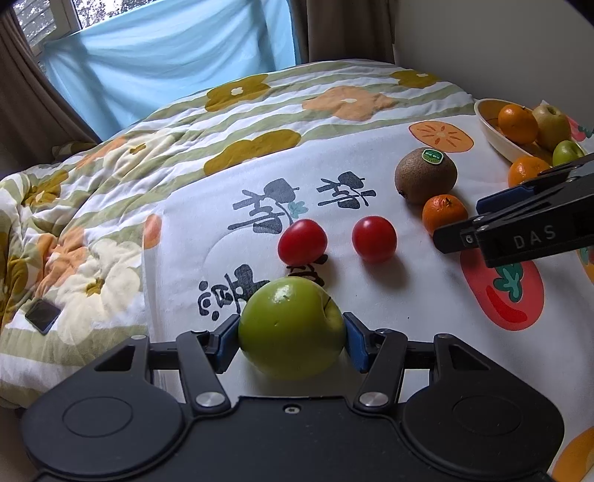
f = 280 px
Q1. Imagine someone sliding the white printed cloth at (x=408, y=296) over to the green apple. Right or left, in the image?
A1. left

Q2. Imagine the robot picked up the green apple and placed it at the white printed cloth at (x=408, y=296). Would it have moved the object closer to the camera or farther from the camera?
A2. farther

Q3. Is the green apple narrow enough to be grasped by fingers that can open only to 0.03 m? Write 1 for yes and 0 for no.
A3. 0

